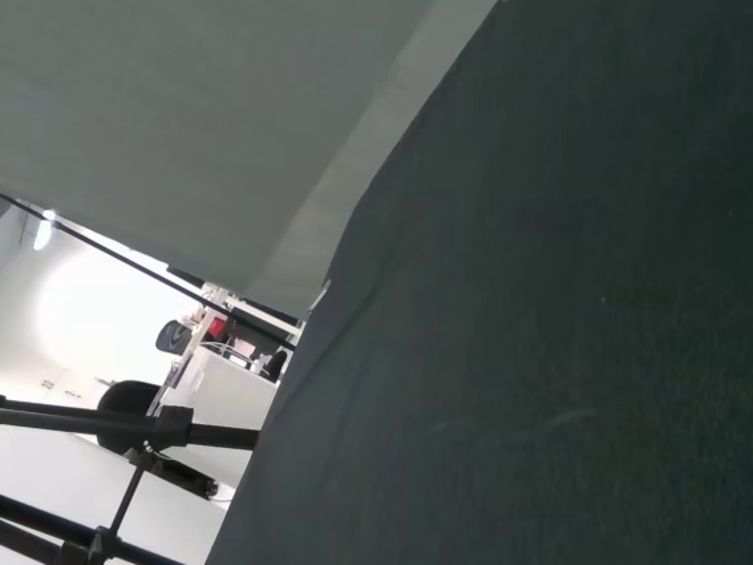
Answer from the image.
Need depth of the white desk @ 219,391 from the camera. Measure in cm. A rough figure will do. The white desk @ 219,391 sits about 257 centimeters away.
